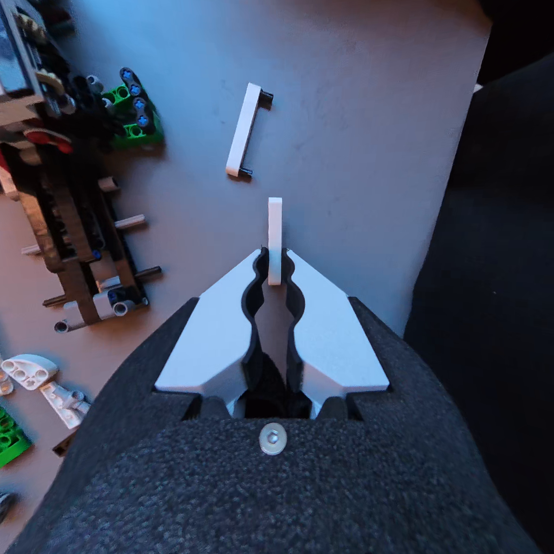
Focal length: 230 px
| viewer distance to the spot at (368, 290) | 16.7 centimeters. |
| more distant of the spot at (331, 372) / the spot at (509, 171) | The spot at (509, 171). |
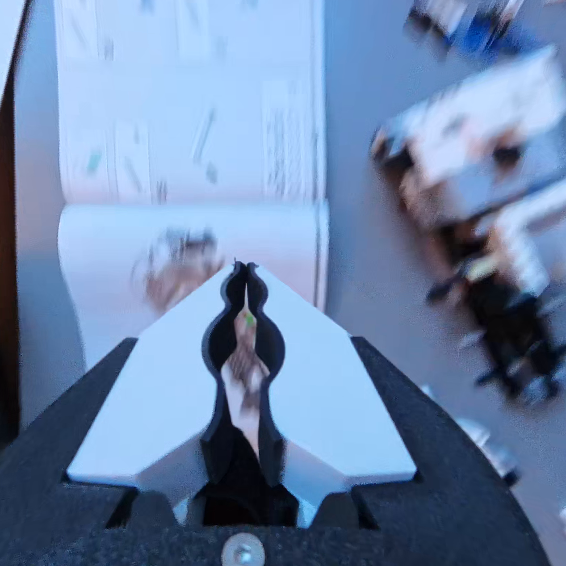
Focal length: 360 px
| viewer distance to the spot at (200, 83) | 24.4 centimeters. |
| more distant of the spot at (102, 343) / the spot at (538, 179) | The spot at (102, 343). |
